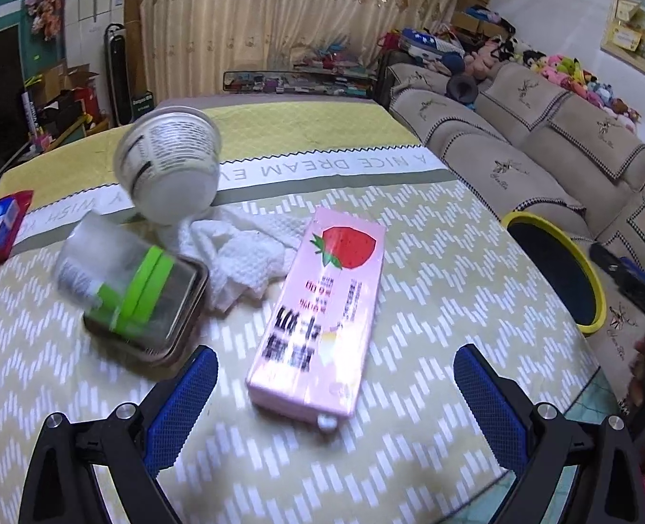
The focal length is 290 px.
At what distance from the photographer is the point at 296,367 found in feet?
0.406

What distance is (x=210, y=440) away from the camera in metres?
0.126

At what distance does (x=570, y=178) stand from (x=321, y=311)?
5.571 ft

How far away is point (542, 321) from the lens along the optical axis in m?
0.208

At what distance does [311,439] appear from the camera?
136 mm

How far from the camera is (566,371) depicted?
174mm

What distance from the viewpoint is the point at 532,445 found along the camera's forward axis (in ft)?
0.165

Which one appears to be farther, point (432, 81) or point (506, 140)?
point (432, 81)

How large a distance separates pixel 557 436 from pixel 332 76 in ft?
8.974

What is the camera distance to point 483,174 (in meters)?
1.123

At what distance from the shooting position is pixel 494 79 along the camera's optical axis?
5.311ft

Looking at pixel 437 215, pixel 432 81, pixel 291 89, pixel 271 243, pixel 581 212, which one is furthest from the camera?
pixel 291 89

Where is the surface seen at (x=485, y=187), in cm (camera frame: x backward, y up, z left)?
(-110.1, 32.8, -70.4)

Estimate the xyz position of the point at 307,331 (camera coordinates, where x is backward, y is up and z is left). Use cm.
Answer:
(-13.6, -3.3, 0.7)

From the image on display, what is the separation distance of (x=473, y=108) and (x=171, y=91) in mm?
2630

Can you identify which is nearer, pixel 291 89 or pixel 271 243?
pixel 271 243

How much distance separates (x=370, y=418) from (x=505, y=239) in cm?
24.7

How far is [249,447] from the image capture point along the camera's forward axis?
0.128 m

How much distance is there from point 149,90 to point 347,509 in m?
3.111

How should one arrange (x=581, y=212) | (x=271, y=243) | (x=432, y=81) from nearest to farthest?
(x=271, y=243) → (x=581, y=212) → (x=432, y=81)

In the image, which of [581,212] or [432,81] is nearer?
[581,212]

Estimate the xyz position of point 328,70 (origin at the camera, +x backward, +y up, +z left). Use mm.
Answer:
(-2187, 1694, -42)

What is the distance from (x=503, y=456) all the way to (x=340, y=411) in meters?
0.071
